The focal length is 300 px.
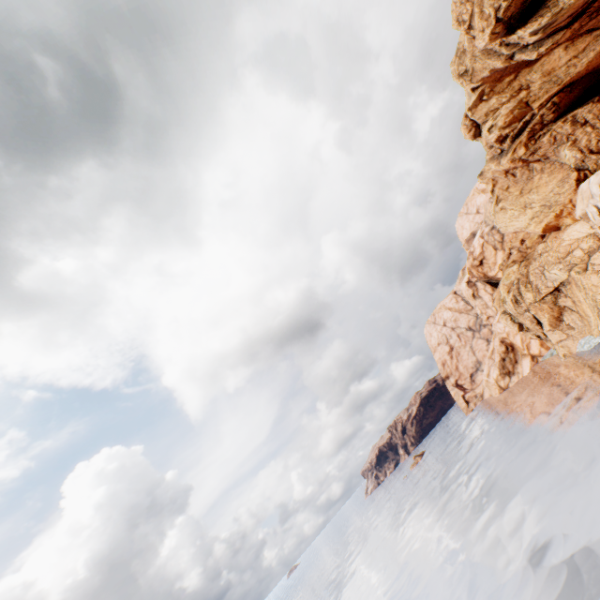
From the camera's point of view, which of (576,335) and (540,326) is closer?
(576,335)

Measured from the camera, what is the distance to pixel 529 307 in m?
52.6

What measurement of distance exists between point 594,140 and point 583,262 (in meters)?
16.8

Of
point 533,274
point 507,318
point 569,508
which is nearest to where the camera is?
point 569,508

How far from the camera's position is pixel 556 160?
42344 mm

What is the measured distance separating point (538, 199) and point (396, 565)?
61.2 metres

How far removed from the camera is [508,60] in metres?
30.2

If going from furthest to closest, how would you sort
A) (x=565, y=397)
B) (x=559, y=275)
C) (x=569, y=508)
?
(x=559, y=275), (x=565, y=397), (x=569, y=508)

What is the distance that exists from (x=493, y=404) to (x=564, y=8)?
6994 cm

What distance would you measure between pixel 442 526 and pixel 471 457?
16.9 metres

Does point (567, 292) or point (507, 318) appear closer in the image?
point (567, 292)

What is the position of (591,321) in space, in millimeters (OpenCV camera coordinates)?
(41966, 3041, 43250)

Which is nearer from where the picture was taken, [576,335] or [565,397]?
[565,397]

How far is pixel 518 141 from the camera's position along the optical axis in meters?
41.5

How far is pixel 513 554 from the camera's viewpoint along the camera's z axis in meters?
23.5

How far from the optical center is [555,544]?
67.5 ft

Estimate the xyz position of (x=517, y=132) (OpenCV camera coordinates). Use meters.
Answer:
(29.63, -22.75, 40.78)

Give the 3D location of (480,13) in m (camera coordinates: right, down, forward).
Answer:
(14.92, -23.67, 24.80)

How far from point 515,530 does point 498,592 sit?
19.5 ft

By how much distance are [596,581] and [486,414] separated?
194 ft

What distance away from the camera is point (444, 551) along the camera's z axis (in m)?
34.4

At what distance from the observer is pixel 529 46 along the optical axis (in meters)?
28.0

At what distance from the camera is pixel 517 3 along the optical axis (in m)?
22.9
